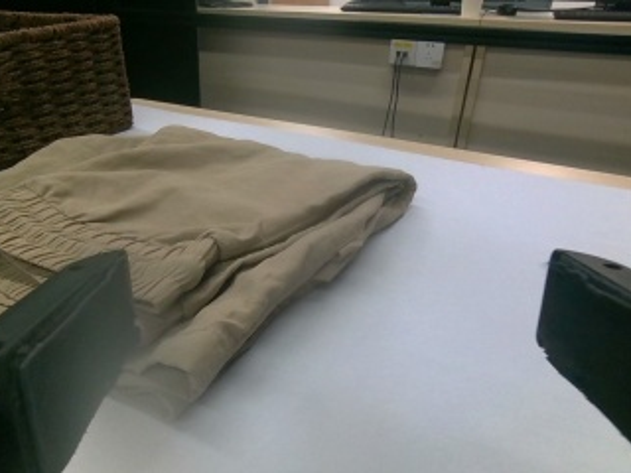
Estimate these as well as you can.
Comparing the dark brown wicker basket at 0,89 and the point at 95,326, the more distant object is the dark brown wicker basket at 0,89.
The camera's distance to the point at 557,34 is greater than its distance to the point at 2,129 by 61.6 cm.
Looking through the camera, the point at 383,336 is about 21.7 cm away.
